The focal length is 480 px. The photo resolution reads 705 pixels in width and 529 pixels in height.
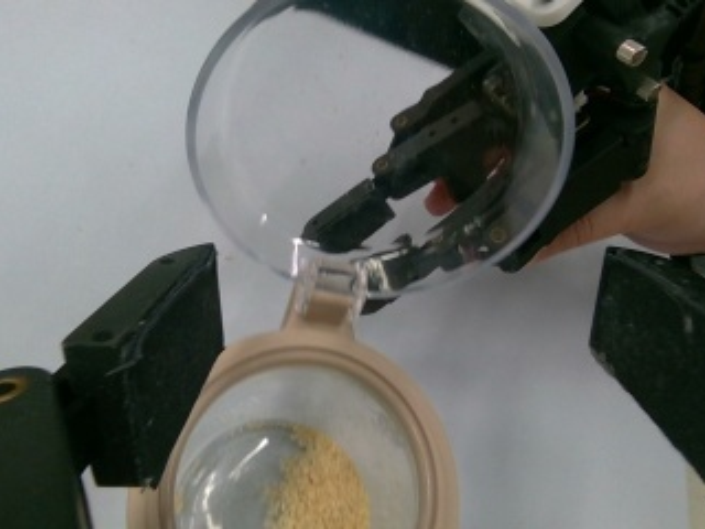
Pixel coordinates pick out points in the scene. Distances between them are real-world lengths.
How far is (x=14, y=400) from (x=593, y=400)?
0.867ft

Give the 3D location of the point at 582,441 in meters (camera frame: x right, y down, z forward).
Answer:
(0.117, 0.090, 0.239)

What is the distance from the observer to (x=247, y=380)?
0.431 feet

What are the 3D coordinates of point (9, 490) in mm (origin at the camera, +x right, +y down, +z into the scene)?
(-35, 23, 49)

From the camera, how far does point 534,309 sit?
0.276 meters

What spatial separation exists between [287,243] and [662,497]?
0.779 feet

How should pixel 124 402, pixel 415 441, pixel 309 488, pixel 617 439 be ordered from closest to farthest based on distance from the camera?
1. pixel 124 402
2. pixel 415 441
3. pixel 309 488
4. pixel 617 439

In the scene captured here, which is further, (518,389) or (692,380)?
(518,389)

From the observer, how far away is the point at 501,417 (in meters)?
0.237

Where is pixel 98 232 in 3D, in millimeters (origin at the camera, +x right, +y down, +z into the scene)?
(-127, -16, 240)

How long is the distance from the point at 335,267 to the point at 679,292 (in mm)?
76

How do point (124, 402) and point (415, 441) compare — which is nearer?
point (124, 402)

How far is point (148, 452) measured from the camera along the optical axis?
0.072m

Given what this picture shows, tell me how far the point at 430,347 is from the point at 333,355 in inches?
4.84

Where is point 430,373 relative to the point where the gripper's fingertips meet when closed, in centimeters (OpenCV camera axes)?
(2.8, 5.3, 12.9)

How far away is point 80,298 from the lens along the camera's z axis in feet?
0.723

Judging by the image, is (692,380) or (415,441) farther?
(415,441)

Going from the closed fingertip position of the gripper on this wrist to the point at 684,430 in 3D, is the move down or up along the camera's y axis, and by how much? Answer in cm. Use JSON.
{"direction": "down", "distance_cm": 2.5}

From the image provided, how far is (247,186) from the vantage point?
11.0 cm

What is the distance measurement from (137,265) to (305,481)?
13.0cm

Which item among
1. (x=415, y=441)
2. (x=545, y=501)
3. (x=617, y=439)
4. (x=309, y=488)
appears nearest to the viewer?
(x=415, y=441)

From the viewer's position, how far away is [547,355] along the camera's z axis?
262mm

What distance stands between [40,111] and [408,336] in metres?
0.242

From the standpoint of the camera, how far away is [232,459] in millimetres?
199

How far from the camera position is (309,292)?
0.134m

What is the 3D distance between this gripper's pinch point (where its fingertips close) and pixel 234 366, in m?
0.050

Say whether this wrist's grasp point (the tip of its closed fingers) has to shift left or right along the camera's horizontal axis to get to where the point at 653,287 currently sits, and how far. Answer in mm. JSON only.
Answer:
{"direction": "right", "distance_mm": 39}
